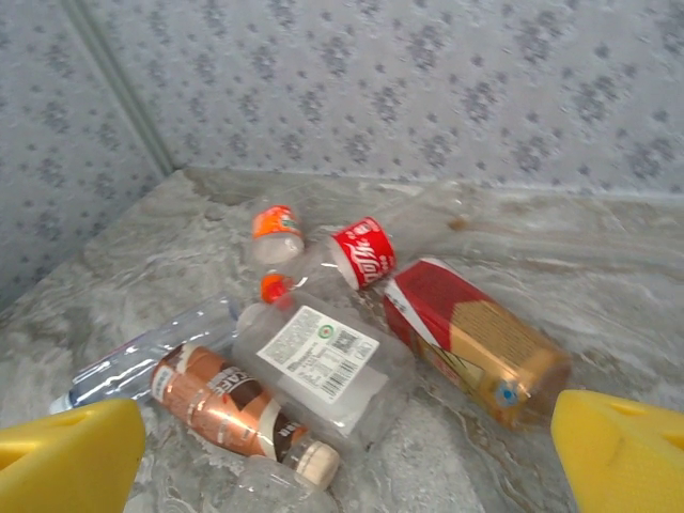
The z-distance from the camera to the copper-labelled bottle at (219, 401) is 12.2 inches.
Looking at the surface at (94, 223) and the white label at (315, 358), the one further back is the surface at (94, 223).
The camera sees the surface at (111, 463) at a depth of 3.2 inches.
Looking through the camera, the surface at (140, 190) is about 31.4 inches away.
